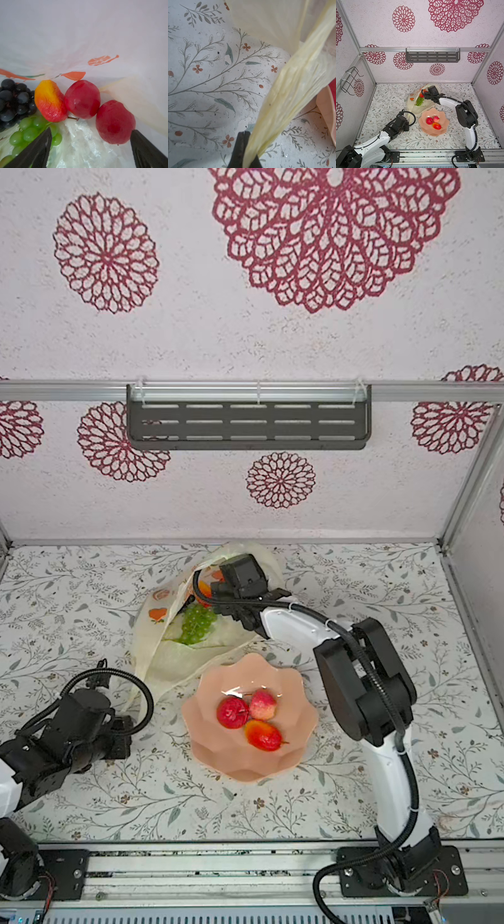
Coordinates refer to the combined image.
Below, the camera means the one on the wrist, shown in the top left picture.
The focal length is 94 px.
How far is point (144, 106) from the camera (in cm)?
19.2
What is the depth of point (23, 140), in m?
0.142
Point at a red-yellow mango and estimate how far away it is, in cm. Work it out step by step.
Location: (50, 101)
Edges: (38, 84), (63, 120)
Size in pixels = √((63 − 38)² + (120 − 84)²) = 44 px
Actual size ≈ 7.5 cm
Distance from the camera = focal length × actual size ÷ size in pixels = 94 × 7.5 ÷ 44 = 16.0 cm
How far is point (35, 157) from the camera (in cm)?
7.2
